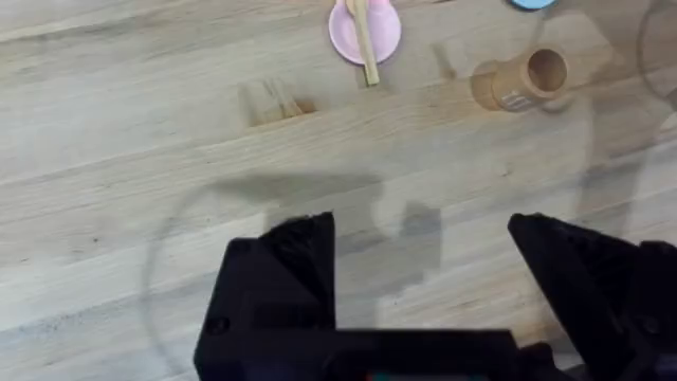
So how far away from us is pixel 552,326 in this picture in centimeters? A rough figure will do. Don't use digits. forty-five centimetres
For pixel 557,132 and pixel 156,254, how much farther from the camera is the first in centimeters? A rough figure will do. Don't use digits. six centimetres
Find the distance between pixel 431,251 and the camera. Answer in centimeters. A rough figure will do. Don't use digits. forty-three centimetres
